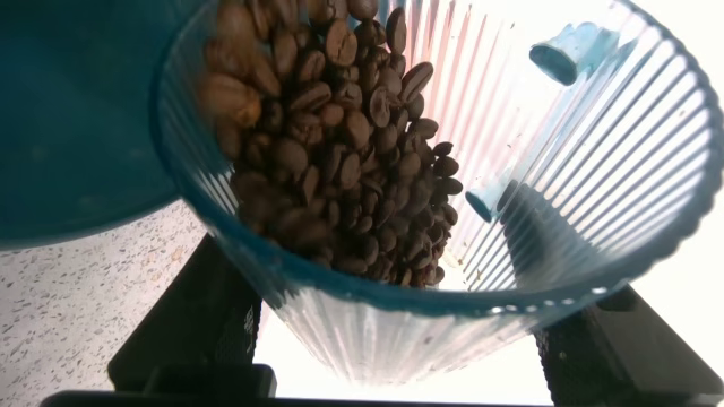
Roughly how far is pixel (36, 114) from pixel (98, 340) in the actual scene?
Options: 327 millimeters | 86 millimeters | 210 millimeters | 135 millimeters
210 millimeters

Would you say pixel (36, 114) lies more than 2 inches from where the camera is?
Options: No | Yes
Yes

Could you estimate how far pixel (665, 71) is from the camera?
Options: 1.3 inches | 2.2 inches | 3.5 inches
3.5 inches

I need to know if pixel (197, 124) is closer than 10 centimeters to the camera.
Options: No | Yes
Yes

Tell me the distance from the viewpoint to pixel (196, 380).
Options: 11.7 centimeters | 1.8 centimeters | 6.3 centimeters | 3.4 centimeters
6.3 centimeters

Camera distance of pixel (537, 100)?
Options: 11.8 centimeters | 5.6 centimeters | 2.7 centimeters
11.8 centimeters

